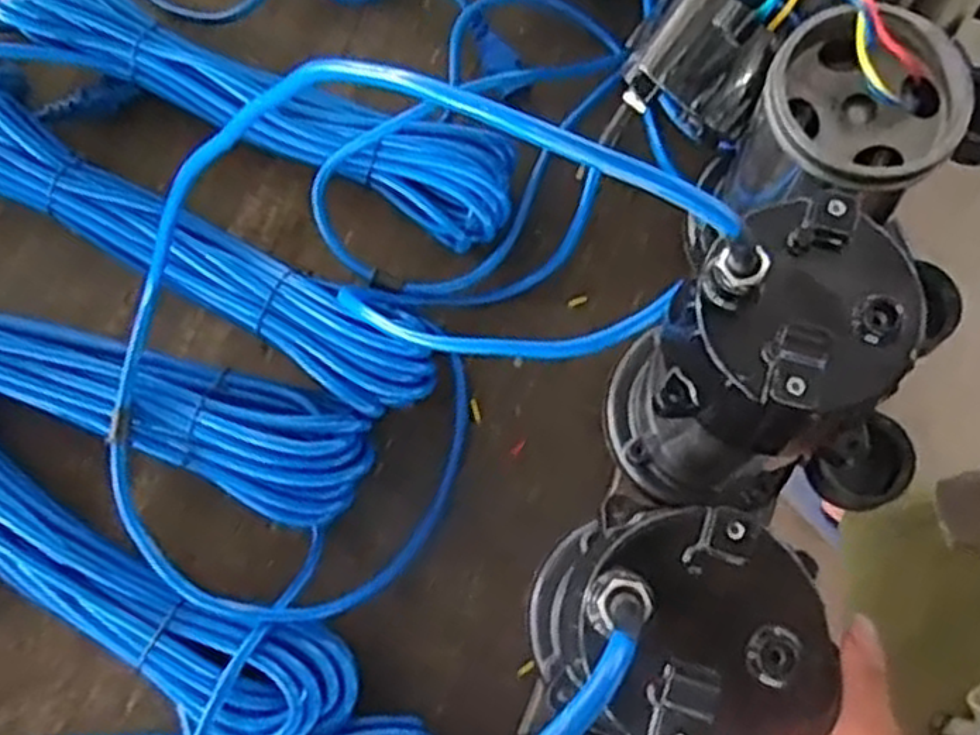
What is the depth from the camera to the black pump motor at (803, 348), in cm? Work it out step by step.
Edges: (631, 348), (935, 348)
Physical span across the view ≈ 14.2 cm
Span in the image = 935 - 631 = 304 px
Focal length ≈ 940 px
Distance = focal length · physical span / span in the image = 940 · 14.2 / 304 = 43.9 cm
